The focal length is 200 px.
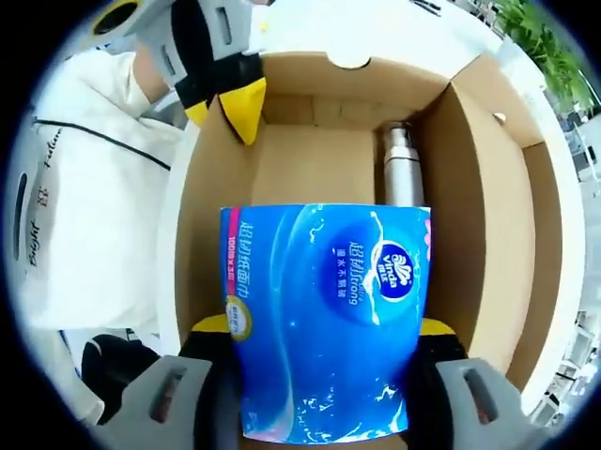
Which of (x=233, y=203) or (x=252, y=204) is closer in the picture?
(x=233, y=203)

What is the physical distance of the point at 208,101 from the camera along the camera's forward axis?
3.50 inches

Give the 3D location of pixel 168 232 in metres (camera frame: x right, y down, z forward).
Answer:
(-0.159, 0.005, 0.169)

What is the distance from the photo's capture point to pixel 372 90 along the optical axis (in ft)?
0.396

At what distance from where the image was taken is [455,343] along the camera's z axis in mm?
61

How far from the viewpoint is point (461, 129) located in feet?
0.301

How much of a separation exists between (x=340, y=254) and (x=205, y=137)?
3.82 inches

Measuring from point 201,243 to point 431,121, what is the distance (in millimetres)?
188

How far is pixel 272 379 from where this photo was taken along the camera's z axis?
0.201 ft

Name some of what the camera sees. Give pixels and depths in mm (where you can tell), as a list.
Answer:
- green plant (540, 37)
- steel bottle (402, 173): 144 mm
- blue tissue pack (324, 319): 64 mm
- open cardboard shoe box (484, 234): 78 mm
- white shirt (84, 197)

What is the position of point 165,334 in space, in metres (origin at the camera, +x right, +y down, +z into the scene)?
(-0.177, 0.124, 0.156)

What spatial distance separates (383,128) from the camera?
0.170 meters

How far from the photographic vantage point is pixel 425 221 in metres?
0.073

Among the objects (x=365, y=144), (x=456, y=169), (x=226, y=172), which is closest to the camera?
(x=456, y=169)

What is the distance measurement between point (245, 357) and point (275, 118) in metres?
0.190

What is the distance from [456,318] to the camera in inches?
3.47

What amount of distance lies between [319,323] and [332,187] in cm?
13.0

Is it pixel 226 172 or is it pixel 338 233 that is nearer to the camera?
pixel 338 233
